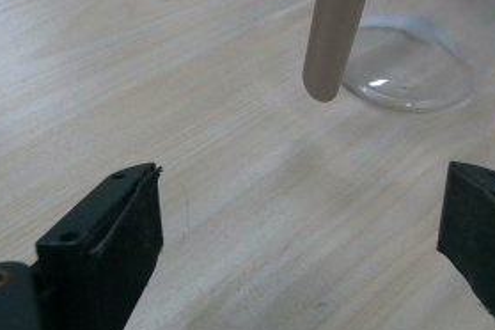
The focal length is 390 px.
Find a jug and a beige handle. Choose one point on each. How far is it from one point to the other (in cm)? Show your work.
Jug: at (416, 22), depth ≈ 19.1 cm
Beige handle: at (325, 47), depth ≈ 13.9 cm
Offset across the image ≈ 5.9 cm
Depth offset = 19.1 - 13.9 = 5.2 cm
Straight-line distance = √(offset across the image² + depth offset²) = √(5.9² + 5.2²) = 7.9 cm
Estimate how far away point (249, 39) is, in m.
0.21
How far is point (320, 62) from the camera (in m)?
0.14
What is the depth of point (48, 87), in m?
0.19
